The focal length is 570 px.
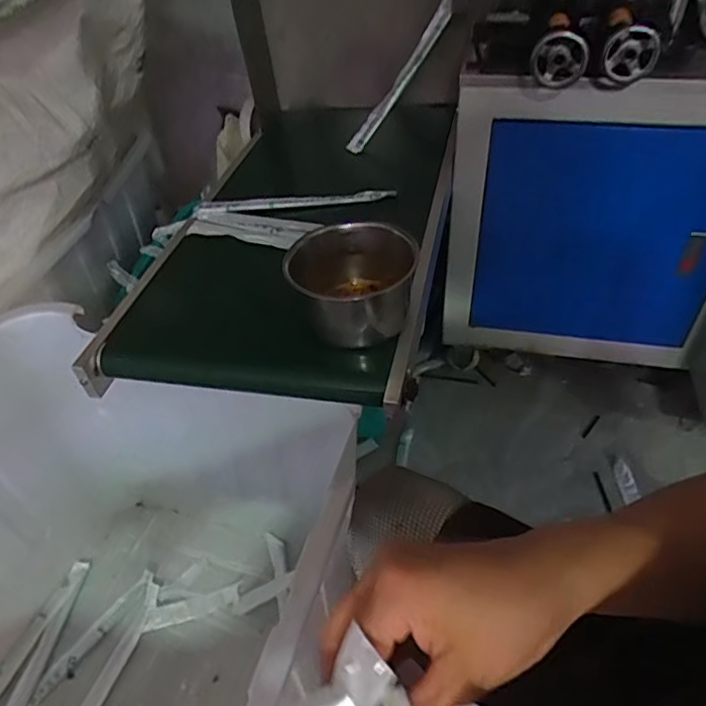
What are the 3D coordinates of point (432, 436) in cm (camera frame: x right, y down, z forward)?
(14.7, 15.4, 106.5)

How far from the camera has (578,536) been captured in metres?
0.26

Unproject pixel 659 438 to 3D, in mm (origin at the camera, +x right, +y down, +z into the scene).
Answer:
(550, 153, 1031)

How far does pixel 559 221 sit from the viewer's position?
3.229 ft

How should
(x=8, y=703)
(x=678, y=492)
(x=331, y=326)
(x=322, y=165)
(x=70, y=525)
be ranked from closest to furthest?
(x=678, y=492)
(x=331, y=326)
(x=8, y=703)
(x=70, y=525)
(x=322, y=165)

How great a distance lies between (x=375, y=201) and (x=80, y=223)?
45.0 cm

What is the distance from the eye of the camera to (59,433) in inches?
32.28

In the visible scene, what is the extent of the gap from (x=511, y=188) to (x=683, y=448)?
54.7 cm

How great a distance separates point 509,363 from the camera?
1171 millimetres

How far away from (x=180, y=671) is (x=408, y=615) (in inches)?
28.46

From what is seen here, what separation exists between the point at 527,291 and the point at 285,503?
0.65m

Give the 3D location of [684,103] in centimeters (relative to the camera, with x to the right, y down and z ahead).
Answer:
(42.4, -31.9, 73.4)

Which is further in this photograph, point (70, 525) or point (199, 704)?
point (70, 525)

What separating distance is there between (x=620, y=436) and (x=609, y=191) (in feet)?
1.43

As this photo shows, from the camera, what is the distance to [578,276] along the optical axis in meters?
1.11

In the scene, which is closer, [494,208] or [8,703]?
[8,703]

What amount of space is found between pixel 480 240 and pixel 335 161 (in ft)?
1.04

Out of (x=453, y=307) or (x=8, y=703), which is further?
(x=453, y=307)

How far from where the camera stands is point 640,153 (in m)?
0.79

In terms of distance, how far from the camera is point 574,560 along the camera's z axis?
245 mm

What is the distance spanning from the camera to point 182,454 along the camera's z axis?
0.85 meters

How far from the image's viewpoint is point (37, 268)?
817 mm

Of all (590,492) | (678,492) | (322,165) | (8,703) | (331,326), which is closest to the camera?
(678,492)
